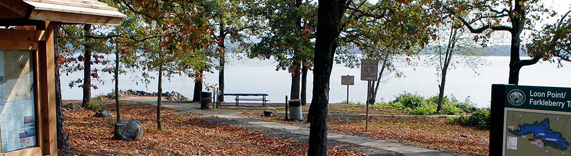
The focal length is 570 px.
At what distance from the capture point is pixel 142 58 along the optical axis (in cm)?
2004

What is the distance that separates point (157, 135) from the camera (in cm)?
1539

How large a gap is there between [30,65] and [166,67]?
1172 cm

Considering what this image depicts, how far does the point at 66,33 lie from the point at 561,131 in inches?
531

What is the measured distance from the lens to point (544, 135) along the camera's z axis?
4.80m

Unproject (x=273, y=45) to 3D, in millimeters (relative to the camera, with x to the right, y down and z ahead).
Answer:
(-466, -1221, 21241)

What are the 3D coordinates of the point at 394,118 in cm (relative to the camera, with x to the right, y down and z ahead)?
(438, 165, 2283)

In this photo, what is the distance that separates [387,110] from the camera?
27.1 m

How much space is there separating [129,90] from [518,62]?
24.8 m

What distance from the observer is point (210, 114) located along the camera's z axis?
2289 centimetres

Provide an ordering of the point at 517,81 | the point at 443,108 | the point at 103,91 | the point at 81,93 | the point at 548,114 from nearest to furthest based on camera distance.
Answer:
the point at 548,114 → the point at 517,81 → the point at 443,108 → the point at 81,93 → the point at 103,91

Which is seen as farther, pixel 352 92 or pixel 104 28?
pixel 352 92

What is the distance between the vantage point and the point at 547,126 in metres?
4.78

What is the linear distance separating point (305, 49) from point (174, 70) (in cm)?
527

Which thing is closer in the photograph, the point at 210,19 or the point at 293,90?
the point at 210,19

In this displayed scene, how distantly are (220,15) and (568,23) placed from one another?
45.0ft

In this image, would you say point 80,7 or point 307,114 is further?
point 307,114

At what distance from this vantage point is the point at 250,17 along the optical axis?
79.6 ft

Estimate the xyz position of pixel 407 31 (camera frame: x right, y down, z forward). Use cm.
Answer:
(231, -88, 1075)

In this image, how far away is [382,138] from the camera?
16508 mm

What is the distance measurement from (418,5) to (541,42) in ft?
9.13

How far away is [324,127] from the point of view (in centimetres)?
959

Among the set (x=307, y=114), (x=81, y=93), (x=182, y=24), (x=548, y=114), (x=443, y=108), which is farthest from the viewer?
(x=81, y=93)
